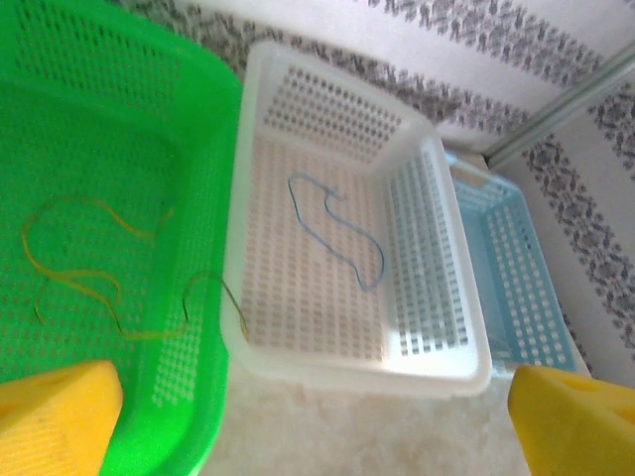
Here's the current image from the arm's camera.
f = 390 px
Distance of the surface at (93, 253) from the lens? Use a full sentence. The surface at (93, 253) is at a depth of 32.6 cm.
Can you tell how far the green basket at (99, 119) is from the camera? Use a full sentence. The z-distance from the camera to the green basket at (99, 119) is 38.2 cm.
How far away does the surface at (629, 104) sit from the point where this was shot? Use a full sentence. The distance from the camera to the surface at (629, 104) is 64.5 cm.
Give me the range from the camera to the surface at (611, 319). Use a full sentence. The distance from the camera to the surface at (611, 319) is 67.3 cm.
